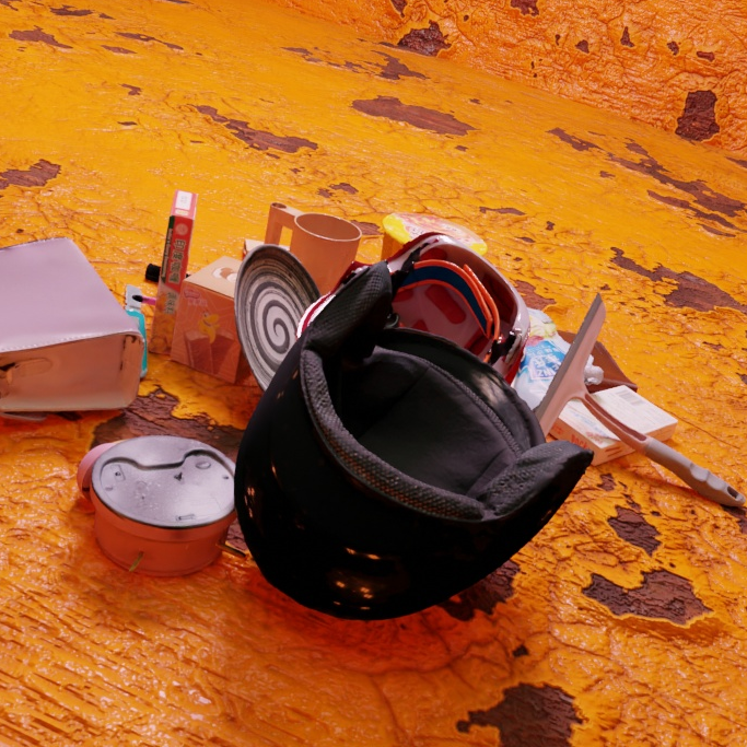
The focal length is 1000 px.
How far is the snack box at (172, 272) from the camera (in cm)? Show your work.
Opposite edges: (186, 191), (160, 353)
Real span across the line of sight ≈ 17.2 cm
Span in pixels = √((186 - 160)² + (353 - 191)²) = 164 px
Depth = focal length × real span / span in pixels = 1000 × 17.2 / 164 = 104.9 cm
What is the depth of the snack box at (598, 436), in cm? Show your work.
Opposite edges: (550, 432), (677, 421)
Real span across the line of sight ≈ 14.5 cm
Span in pixels = √((677 - 550)² + (432 - 421)²) = 127 px
Depth = focal length × real span / span in pixels = 1000 × 14.5 / 127 = 114.2 cm
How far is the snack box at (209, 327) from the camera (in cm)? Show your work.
Opposite edges: (223, 256), (209, 375)
Real span across the line of sight ≈ 12.7 cm
Span in pixels = √((223 - 209)² + (375 - 256)²) = 120 px
Depth = focal length × real span / span in pixels = 1000 × 12.7 / 120 = 105.8 cm
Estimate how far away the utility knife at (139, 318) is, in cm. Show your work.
Opposite edges: (131, 284), (142, 378)
Real span across the line of sight ≈ 10.1 cm
Span in pixels = √((142 - 131)² + (378 - 284)²) = 95 px
Depth = focal length × real span / span in pixels = 1000 × 10.1 / 95 = 106.3 cm
